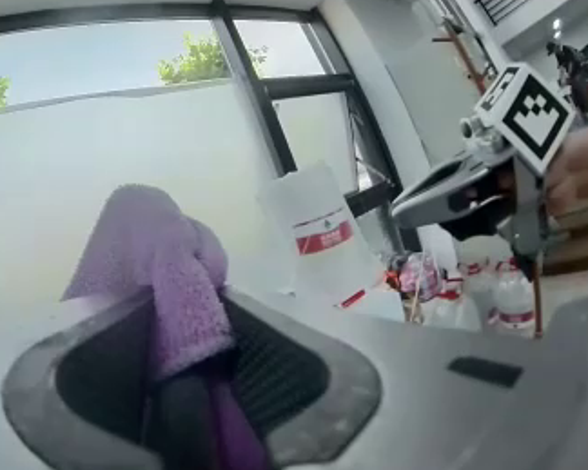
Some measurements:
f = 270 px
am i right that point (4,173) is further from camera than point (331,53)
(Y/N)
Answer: N
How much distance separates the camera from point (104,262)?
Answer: approx. 3.8in
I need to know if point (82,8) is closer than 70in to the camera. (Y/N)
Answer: Y
